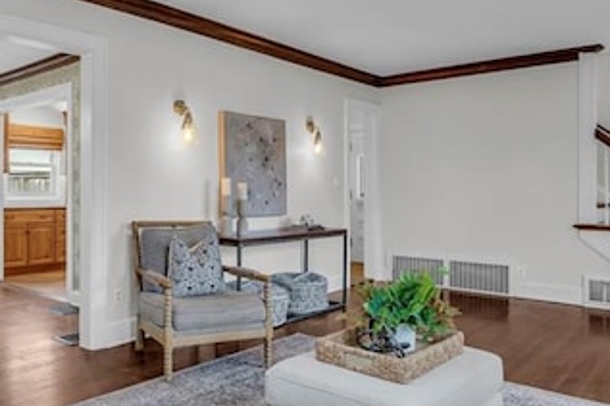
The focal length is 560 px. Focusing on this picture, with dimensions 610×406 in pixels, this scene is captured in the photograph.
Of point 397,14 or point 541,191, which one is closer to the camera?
point 397,14

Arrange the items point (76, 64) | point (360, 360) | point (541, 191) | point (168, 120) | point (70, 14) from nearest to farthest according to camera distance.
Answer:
1. point (360, 360)
2. point (70, 14)
3. point (168, 120)
4. point (76, 64)
5. point (541, 191)

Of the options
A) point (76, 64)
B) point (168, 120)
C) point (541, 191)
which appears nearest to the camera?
point (168, 120)

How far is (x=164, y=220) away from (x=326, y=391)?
2571 mm

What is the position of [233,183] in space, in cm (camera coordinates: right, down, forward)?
(-67, -17, 501)

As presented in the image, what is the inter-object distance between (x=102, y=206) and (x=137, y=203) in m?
0.36

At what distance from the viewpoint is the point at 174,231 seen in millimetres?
3975

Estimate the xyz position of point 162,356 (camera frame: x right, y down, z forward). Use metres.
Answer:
(-1.00, 1.07, 3.76)

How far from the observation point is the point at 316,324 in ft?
16.0

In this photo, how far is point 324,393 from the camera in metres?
2.12

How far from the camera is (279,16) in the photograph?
182 inches

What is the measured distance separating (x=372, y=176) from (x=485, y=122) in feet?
4.62

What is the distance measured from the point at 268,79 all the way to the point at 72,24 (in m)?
2.28

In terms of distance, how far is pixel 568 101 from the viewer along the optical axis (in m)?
6.25

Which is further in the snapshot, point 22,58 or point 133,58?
point 22,58

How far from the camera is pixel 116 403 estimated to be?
2885 mm

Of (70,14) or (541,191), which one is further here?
(541,191)

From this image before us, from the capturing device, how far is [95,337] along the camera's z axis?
376 centimetres

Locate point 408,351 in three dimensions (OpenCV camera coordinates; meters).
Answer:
(0.38, 0.58, 2.35)

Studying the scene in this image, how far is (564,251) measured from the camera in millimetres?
6314

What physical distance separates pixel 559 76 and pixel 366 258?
114 inches

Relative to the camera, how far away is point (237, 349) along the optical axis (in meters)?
4.06

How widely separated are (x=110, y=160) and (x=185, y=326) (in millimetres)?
1359
